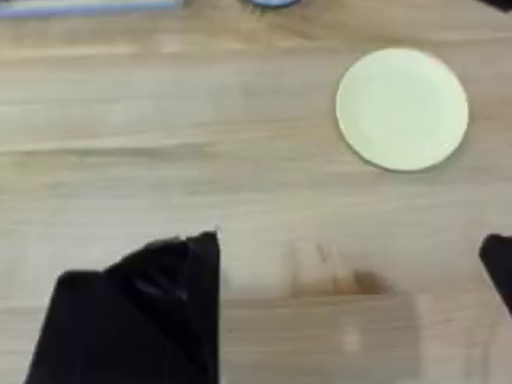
Operator: the pale cream-yellow plate, width
Reply in plain English.
Robot: It's about 11.4 cm across.
Operator: I'd like the distance from the camera to the pale cream-yellow plate. Reply in plain English.
Robot: I'd estimate 51.6 cm.
